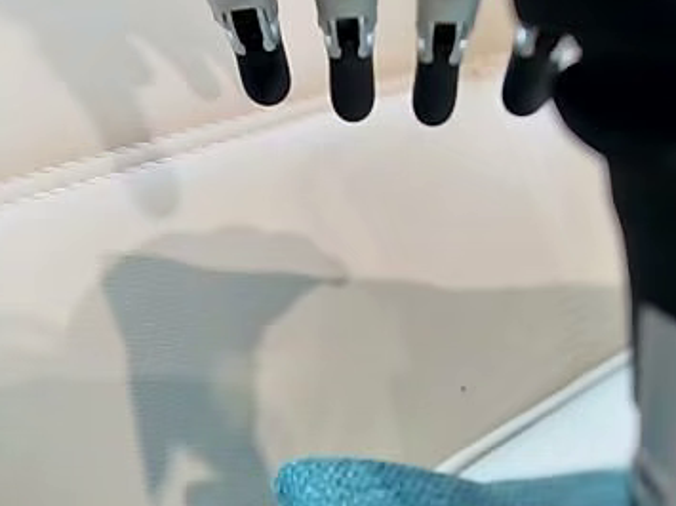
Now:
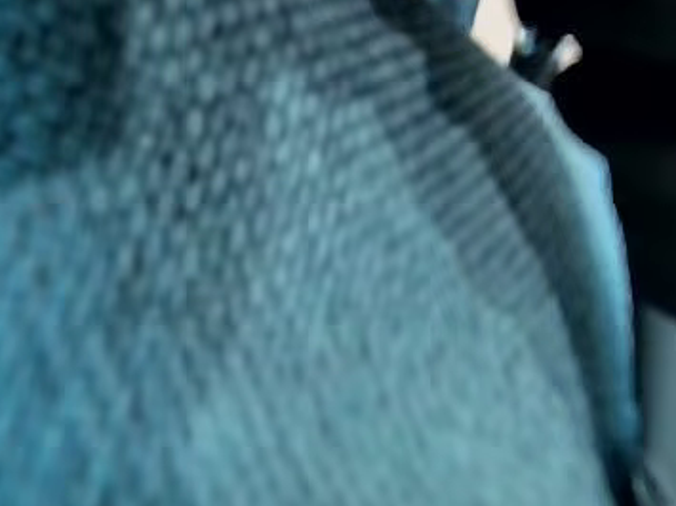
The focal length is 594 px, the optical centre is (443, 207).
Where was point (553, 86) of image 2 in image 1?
on the gripper
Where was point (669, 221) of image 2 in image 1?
on the gripper
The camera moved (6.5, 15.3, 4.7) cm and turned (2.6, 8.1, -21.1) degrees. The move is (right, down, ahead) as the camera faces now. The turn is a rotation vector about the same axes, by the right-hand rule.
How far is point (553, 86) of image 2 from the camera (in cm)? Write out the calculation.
In image 1: it moves with the camera, so can't triangulate
Depth ≈ 6.8 cm
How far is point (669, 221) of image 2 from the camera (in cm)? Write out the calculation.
In image 1: it moves with the camera, so can't triangulate
Depth ≈ 5.8 cm
